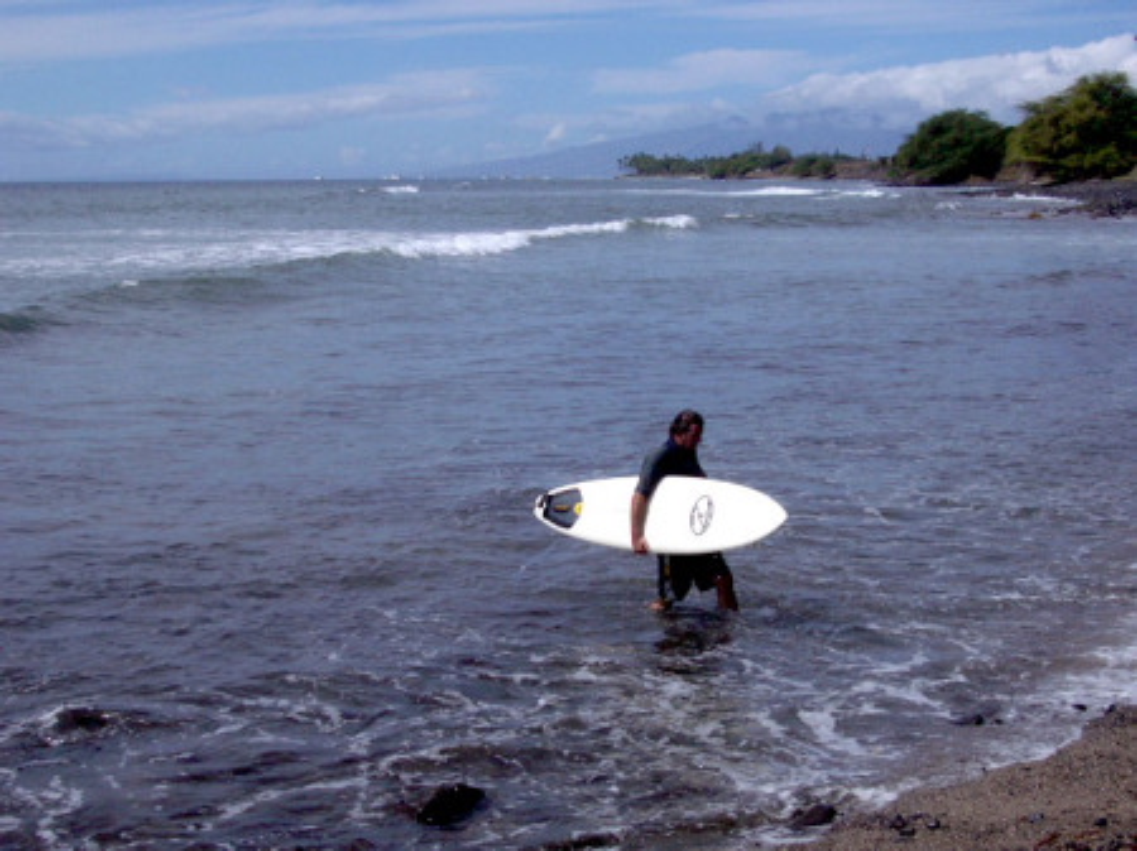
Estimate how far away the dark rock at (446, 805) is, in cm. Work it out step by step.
Opposite edges: (418, 823), (481, 788)
Actual size ≈ 30.2 cm
Apparent size = √((481 − 418)² + (823 − 788)²) = 72 px
Focal length ≈ 1350 px
Depth = focal length × actual size / apparent size = 1350 × 30.2 / 72 = 566.2 cm
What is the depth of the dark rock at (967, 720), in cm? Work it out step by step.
Opposite edges: (951, 721), (988, 718)
Actual size ≈ 17.6 cm
Apparent size = √((988 − 951)² + (721 − 718)²) = 37 px
Depth = focal length × actual size / apparent size = 1350 × 17.6 / 37 = 642.2 cm
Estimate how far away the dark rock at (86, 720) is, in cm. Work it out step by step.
Opposite edges: (56, 720), (111, 719)
Actual size ≈ 26.7 cm
Apparent size = √((111 − 56)² + (720 − 719)²) = 55 px
Depth = focal length × actual size / apparent size = 1350 × 26.7 / 55 = 655.4 cm
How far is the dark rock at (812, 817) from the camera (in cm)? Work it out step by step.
Opposite edges: (791, 819), (838, 811)
Actual size ≈ 19.2 cm
Apparent size = √((838 − 791)² + (819 − 811)²) = 48 px
Depth = focal length × actual size / apparent size = 1350 × 19.2 / 48 = 540.0 cm
